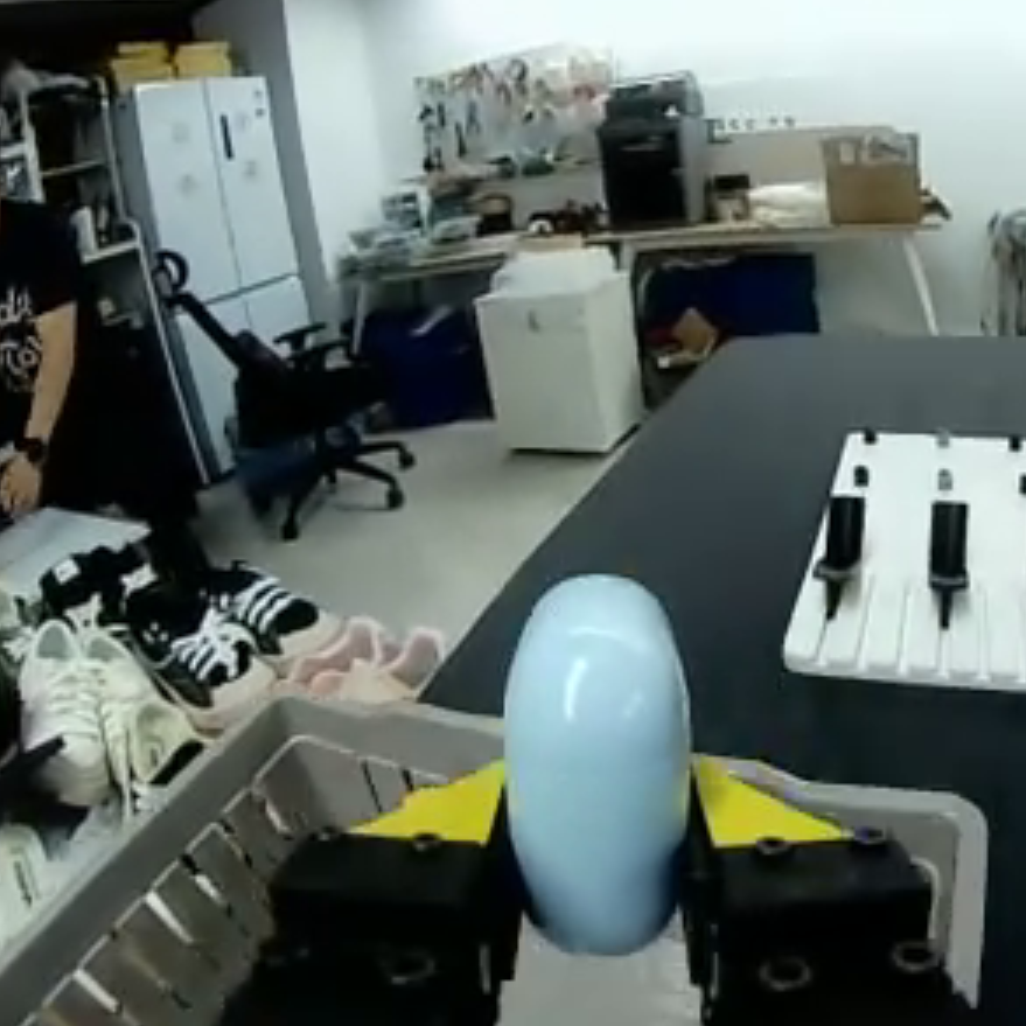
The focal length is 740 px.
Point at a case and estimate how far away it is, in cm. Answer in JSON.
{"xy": [597, 758], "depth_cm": 7.8}
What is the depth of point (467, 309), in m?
3.40
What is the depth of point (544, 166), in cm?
337.7
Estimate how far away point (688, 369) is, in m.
2.68
